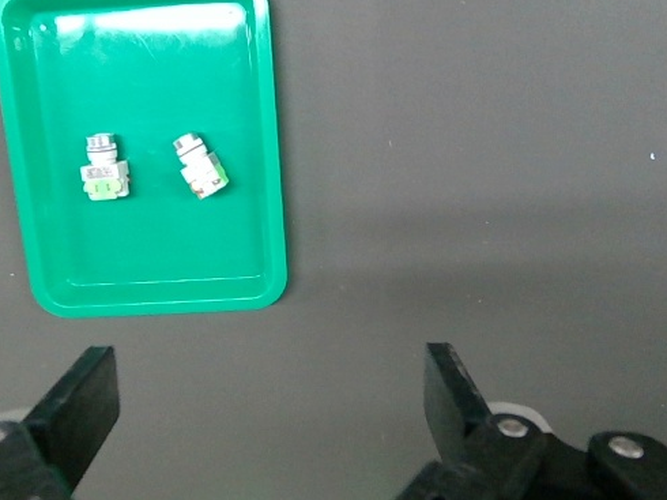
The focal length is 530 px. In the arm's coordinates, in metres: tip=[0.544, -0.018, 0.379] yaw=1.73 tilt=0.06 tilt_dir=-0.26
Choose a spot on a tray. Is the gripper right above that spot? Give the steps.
Tray: pixel (139, 250)
Where the gripper would land: (306, 186)
Offset right in the picture: about -0.178 m
Offset up in the picture: about -0.066 m
Picture right, in the arm's axes = (cos(yaw), sin(yaw)) = (cos(1.73), sin(1.73)) = (-0.159, 0.987)
Picture up, in the arm's axes = (-sin(yaw), cos(yaw)) = (-0.987, -0.159)
Move = offset right * picture right + offset up * picture up = -0.178 * (-0.159, 0.987) + (-0.066) * (-0.987, -0.159) = (0.093, -0.165) m
Goal = tip + move = (0.544, -0.018) + (0.093, -0.165) = (0.637, -0.183) m
Length of the move = sqrt(0.093^2 + (-0.165)^2) = 0.189 m
Lined up (within 0.02 m)? 0.189 >= 0.02, so no
